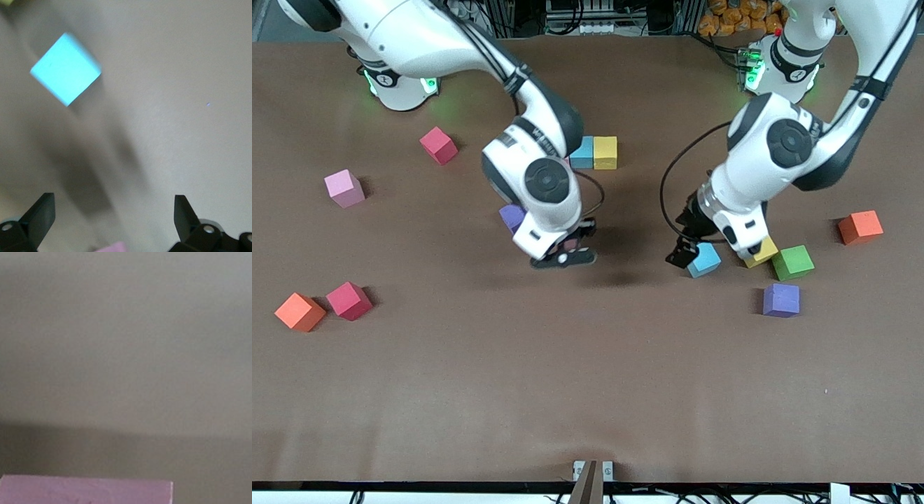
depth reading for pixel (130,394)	252 mm
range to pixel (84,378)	249 mm
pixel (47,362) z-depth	246 mm
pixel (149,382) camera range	250 mm
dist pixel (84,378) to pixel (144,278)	61 mm
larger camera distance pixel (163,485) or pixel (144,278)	Pixel (144,278)
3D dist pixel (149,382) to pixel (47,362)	55 mm
